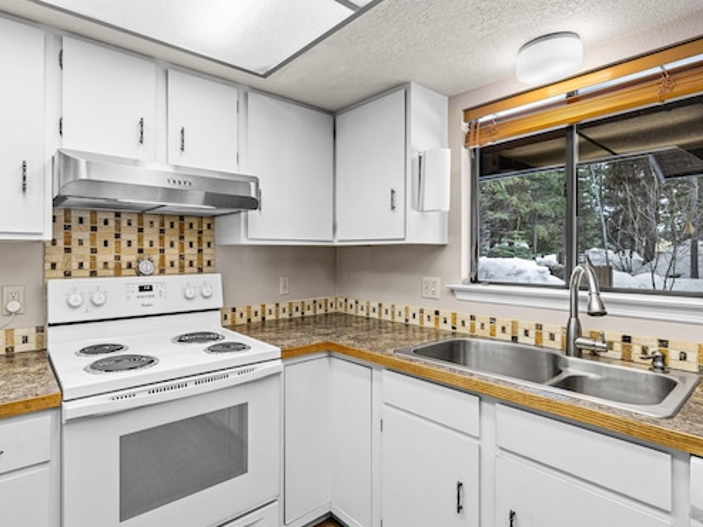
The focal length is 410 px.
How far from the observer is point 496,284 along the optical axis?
223cm

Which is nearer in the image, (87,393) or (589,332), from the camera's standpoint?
(87,393)

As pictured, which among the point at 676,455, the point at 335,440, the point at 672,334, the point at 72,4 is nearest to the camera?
the point at 676,455

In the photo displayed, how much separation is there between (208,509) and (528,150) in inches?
85.1

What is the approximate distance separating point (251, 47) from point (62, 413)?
1514 millimetres

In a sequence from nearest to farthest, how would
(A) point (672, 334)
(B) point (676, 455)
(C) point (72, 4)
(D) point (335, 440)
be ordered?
(B) point (676, 455) < (C) point (72, 4) < (A) point (672, 334) < (D) point (335, 440)

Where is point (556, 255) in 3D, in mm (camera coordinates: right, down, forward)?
(970, -40, 2070)

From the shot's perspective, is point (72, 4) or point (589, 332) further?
point (589, 332)

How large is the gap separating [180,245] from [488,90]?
180 cm

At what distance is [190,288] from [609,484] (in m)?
1.83

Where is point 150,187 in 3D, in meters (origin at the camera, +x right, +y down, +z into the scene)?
(-0.80, -0.30, 1.54)

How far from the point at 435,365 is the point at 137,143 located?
1539mm

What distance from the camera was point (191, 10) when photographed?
137 centimetres

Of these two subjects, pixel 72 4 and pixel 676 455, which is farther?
pixel 72 4

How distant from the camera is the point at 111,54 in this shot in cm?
161

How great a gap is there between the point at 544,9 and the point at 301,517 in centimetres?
232

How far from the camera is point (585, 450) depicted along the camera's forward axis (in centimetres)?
124

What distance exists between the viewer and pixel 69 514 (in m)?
1.20

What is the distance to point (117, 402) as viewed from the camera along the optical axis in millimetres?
1269

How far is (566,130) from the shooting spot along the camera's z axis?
6.60 feet

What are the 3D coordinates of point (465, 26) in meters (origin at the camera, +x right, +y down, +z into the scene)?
(0.43, -0.91, 1.60)

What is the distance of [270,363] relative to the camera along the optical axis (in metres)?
1.71

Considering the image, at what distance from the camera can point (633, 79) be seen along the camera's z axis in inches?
68.8
